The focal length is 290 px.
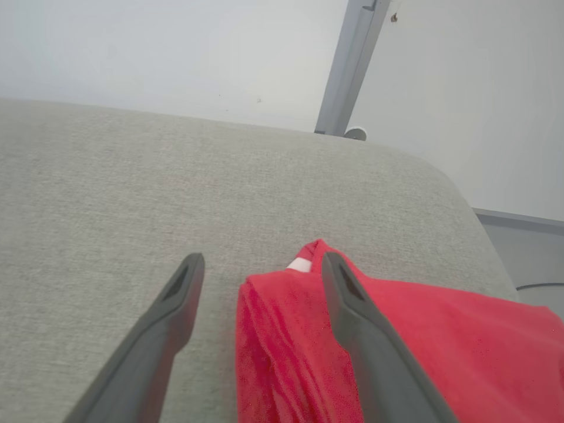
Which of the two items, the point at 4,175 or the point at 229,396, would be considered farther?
the point at 4,175

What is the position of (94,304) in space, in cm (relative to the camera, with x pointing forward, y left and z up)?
(16.1, 11.1, -5.5)

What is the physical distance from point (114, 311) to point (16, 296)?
0.06 metres

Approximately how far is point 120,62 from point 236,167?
12.81 inches

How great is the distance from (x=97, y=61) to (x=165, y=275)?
430mm

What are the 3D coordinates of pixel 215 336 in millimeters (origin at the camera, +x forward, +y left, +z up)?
(166, 39, -73)

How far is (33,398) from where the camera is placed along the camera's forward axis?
12.6cm

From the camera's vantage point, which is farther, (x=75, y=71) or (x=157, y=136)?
(x=75, y=71)

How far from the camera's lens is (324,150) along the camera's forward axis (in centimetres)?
34.3

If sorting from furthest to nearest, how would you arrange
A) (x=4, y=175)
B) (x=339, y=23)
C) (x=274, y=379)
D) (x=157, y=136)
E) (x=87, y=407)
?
(x=339, y=23) → (x=157, y=136) → (x=4, y=175) → (x=274, y=379) → (x=87, y=407)

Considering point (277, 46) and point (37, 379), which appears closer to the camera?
point (37, 379)

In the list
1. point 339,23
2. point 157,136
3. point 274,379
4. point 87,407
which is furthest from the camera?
point 339,23

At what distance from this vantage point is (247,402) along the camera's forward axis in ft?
0.43

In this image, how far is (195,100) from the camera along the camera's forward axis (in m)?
0.49

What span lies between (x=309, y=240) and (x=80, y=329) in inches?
6.52

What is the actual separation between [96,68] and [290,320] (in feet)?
1.67

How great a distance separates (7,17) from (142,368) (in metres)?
0.58

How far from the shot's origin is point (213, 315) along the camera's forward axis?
0.572 feet

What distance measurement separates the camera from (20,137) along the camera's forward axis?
24.8 cm

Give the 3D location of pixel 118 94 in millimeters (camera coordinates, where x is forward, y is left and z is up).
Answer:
(469, 280, 201)

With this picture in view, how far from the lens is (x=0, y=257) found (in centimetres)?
16.5

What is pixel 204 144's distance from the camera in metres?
0.30

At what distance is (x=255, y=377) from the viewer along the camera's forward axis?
13.4 cm
